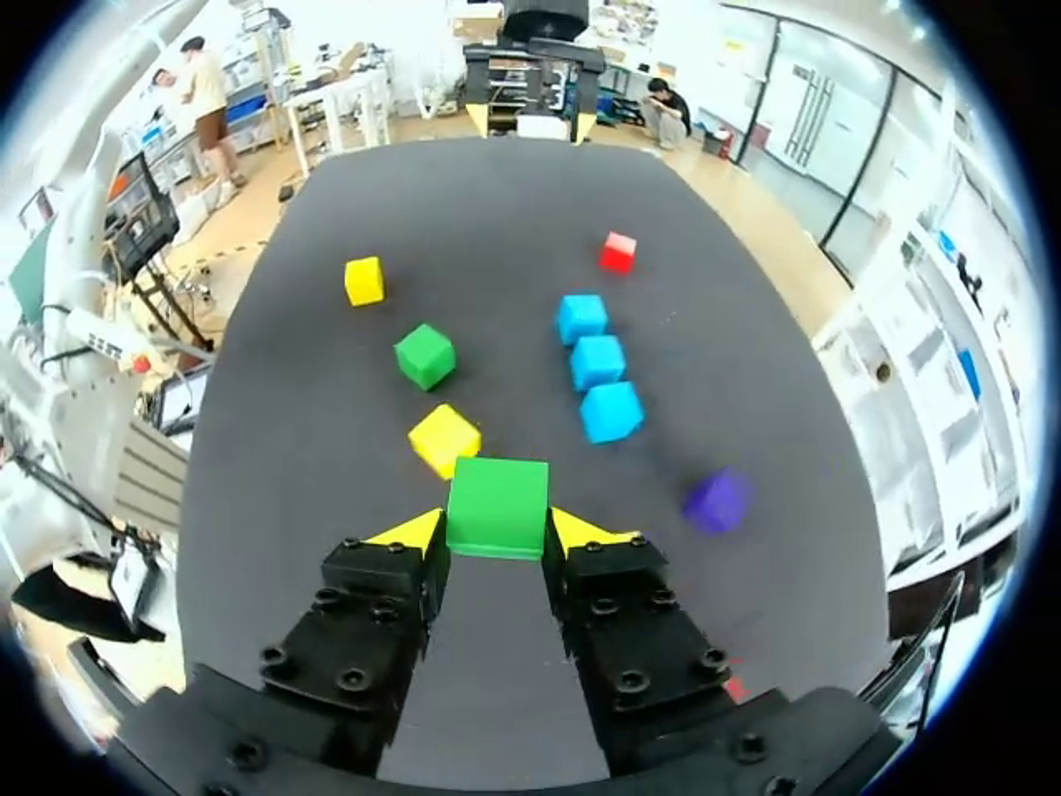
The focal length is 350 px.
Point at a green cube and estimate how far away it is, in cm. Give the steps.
Location: (498, 504)
Edges: (448, 505), (547, 512)
Span in pixels = √((547 - 448)² + (512 - 505)²) = 99 px
Physical span ≈ 3.0 cm
Distance = focal length × physical span / span in pixels = 350 × 3.0 / 99 = 10.6 cm
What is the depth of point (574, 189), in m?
0.436
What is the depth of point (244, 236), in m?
1.600
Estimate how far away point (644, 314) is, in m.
0.311
